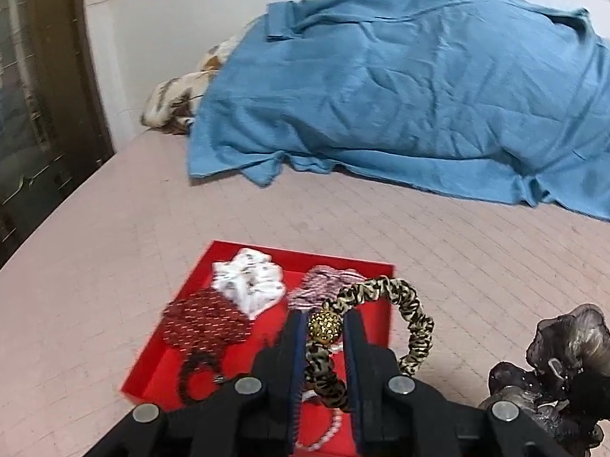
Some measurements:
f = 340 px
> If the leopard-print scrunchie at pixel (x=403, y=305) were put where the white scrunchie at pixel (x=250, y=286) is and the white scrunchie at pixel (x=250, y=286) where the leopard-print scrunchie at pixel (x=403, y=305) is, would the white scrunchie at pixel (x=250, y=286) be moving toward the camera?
yes
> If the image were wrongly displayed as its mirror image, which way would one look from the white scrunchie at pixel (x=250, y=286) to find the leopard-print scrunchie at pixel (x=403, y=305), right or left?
left
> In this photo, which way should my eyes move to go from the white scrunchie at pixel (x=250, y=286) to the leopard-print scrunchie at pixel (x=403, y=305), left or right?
right
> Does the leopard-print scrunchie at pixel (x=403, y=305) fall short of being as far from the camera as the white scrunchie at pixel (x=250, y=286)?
yes
